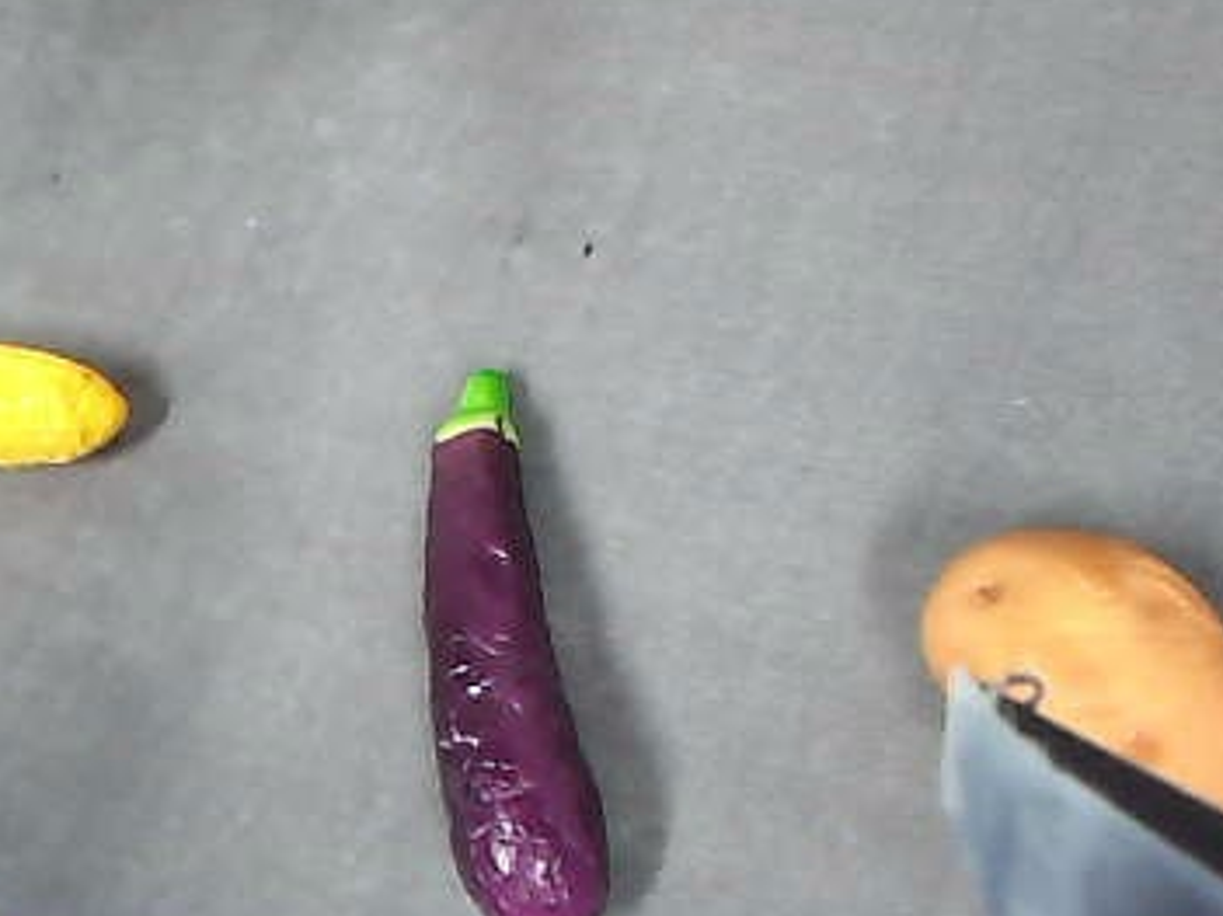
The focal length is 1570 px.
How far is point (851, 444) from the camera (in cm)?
44.6
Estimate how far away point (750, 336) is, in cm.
46.8
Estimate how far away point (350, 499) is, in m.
0.491
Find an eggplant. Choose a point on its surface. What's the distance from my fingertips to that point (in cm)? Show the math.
Where the fingertips would meet: pixel (437, 723), depth ≈ 13.4 cm
Eggplant: pixel (524, 806), depth ≈ 39.4 cm
Forward = object depth - fingertip depth = 39.4 - 13.4 = 26.0 cm
Right of the fingertips ≈ 2.2 cm
Down from the fingertips ≈ 7.1 cm
Distance = √(forward² + right² + down²) = √(26.0² + 2.2² + 7.1²) = 27.0 cm
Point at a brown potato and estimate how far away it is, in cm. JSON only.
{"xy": [1134, 660], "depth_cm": 34.7}
